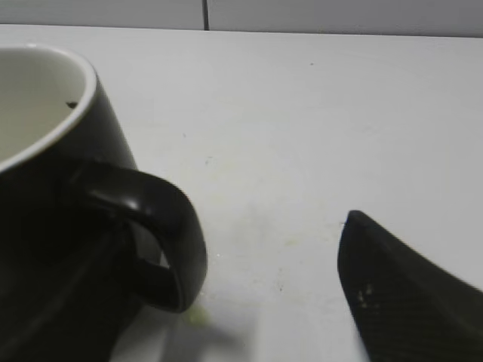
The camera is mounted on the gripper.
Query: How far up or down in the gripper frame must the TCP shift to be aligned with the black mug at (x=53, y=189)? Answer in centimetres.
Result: Up by 3.0cm
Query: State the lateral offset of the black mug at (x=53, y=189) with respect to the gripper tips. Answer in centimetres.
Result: Left by 4.6cm
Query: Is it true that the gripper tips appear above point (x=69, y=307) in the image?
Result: Yes
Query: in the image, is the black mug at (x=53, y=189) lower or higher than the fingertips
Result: Higher
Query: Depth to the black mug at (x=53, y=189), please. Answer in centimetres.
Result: 9.3cm
